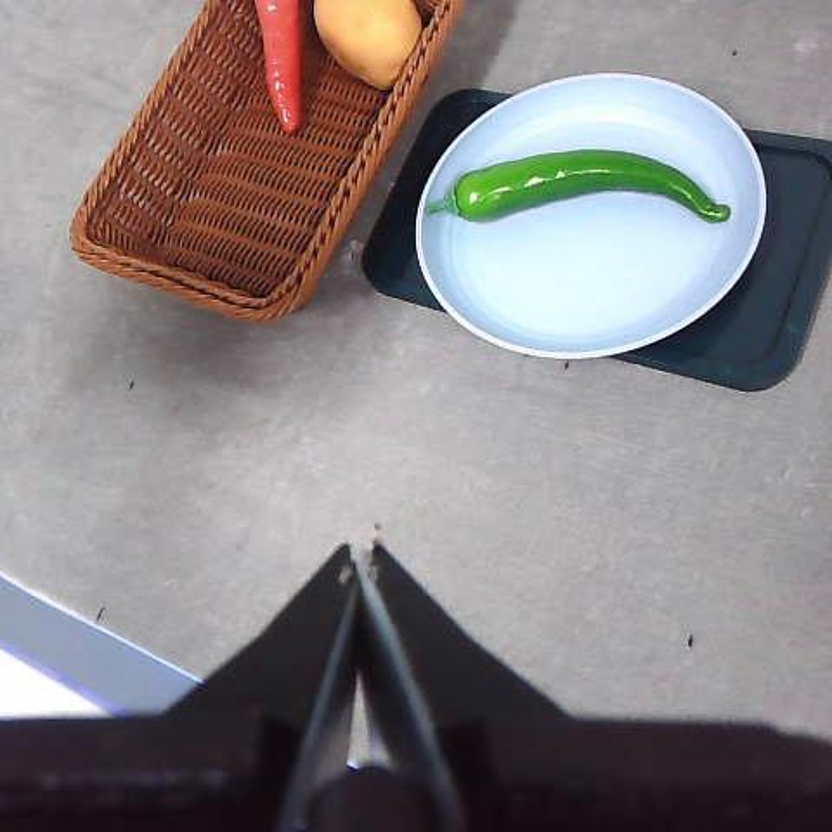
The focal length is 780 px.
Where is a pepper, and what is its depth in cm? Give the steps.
Pixel: (503, 189)
Opposite edges: (456, 184), (699, 185)
Size in the image = √((699 - 456)² + (185 - 184)²) = 243 px
Actual size ≈ 14.2 cm
Distance = focal length · actual size / size in the image = 780 · 14.2 / 243 = 45.6 cm
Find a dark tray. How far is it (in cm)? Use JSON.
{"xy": [746, 345], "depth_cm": 43.8}
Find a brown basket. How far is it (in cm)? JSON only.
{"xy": [217, 208], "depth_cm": 57.7}
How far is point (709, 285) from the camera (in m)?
0.441
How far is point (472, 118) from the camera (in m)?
0.546
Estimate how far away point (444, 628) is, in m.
0.098
